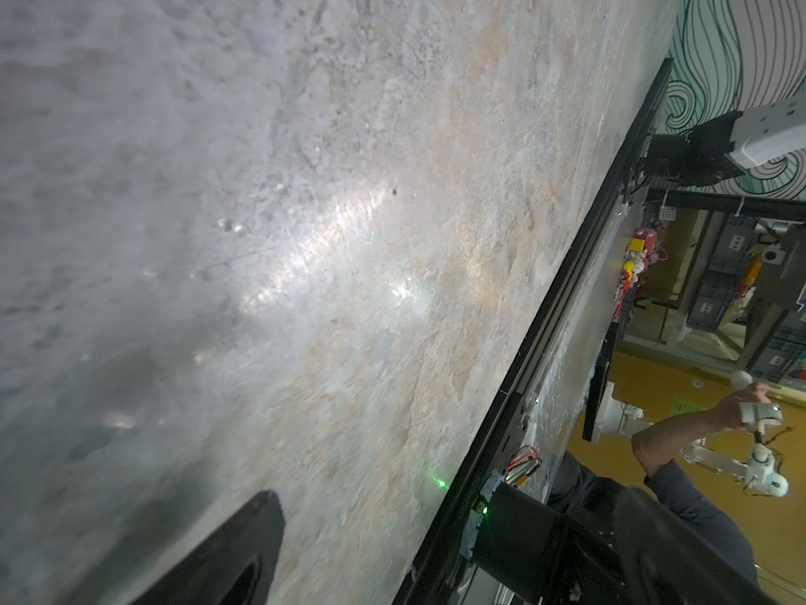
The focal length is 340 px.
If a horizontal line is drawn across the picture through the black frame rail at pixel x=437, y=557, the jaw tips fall above it.
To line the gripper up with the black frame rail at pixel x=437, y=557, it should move 10 millimeters left and 172 millimeters down.
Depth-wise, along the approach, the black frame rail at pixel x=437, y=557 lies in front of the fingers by 78 millimeters.
